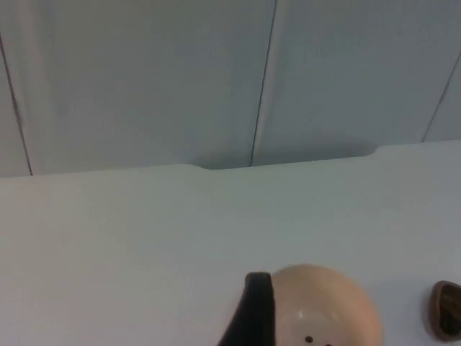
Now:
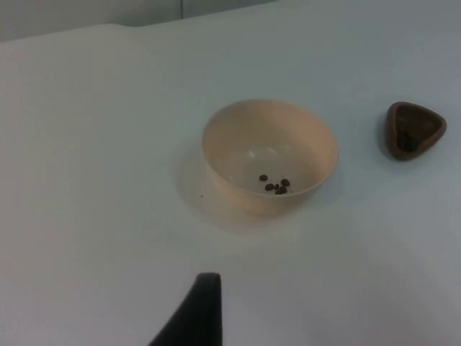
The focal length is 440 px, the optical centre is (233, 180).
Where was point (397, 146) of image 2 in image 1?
[440, 326]
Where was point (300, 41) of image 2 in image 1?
[354, 201]
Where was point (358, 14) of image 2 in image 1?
[410, 181]
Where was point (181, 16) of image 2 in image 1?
[250, 164]
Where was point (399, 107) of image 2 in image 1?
[444, 286]
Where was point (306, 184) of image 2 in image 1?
out of view
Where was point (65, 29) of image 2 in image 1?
[152, 167]
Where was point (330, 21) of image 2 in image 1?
[383, 184]
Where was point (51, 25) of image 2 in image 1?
[141, 163]
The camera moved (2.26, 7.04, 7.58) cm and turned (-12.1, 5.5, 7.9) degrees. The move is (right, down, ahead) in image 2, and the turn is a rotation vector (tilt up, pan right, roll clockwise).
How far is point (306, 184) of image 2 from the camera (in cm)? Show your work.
Same point in image 1: out of view, so can't triangulate
Depth by eye: about 51.4 cm
